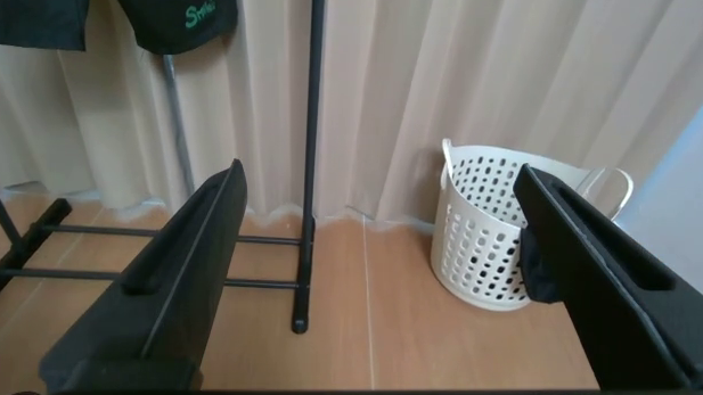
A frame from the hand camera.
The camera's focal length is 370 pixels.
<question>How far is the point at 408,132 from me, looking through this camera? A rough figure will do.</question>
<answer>104 cm.</answer>
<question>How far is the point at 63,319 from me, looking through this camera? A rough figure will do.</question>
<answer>87 cm.</answer>
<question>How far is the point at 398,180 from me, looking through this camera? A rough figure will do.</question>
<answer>115 cm.</answer>
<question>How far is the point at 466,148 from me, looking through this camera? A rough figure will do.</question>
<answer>107 cm.</answer>
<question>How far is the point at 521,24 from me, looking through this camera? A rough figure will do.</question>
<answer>87 cm.</answer>
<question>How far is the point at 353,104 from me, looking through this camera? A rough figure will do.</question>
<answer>103 cm.</answer>
